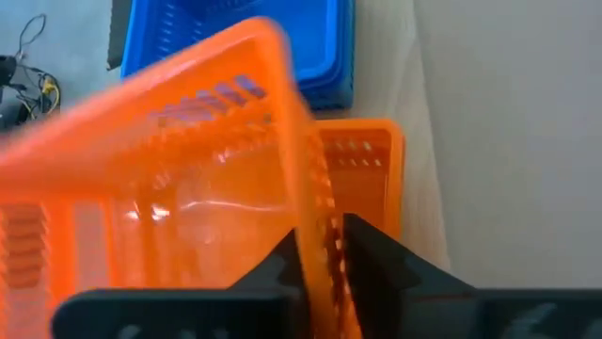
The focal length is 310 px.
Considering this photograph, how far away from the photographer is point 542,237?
0.627ft

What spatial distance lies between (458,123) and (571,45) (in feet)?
0.27

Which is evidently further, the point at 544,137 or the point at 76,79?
the point at 76,79

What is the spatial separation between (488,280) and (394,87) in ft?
0.52

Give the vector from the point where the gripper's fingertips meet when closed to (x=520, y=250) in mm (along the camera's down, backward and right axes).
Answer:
(31, -86, 130)

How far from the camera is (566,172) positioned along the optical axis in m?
0.19

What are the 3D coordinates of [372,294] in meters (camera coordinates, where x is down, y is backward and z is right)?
(0.030, -0.075, 0.017)

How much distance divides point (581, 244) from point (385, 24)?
21.9 cm

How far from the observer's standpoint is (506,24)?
224mm

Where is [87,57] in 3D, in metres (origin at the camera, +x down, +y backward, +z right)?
(-0.834, -2.199, -1.575)

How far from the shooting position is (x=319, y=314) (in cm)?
7.0

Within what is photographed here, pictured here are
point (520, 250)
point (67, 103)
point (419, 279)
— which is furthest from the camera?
point (67, 103)

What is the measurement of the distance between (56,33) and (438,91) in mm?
3351

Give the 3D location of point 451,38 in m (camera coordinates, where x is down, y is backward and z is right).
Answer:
(-0.107, -0.241, 0.118)

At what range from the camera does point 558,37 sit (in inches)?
8.14

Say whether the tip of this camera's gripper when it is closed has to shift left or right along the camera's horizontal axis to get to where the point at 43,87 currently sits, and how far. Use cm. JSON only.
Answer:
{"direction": "left", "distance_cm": 199.7}

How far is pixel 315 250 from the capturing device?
0.07m

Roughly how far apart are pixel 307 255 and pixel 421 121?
20.2 centimetres

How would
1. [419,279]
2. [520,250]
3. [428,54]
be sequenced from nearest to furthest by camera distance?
1. [419,279]
2. [520,250]
3. [428,54]

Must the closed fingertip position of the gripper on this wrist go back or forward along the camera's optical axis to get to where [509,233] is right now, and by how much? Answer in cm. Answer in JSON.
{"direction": "forward", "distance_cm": 9.0}

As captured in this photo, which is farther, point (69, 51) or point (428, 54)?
point (69, 51)

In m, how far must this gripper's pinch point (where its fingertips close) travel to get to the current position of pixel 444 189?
0.15

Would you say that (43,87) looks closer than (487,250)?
No

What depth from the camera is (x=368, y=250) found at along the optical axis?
0.08 metres

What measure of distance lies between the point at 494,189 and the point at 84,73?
2.71 m

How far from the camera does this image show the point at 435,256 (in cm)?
21.7

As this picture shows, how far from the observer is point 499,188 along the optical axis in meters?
0.21
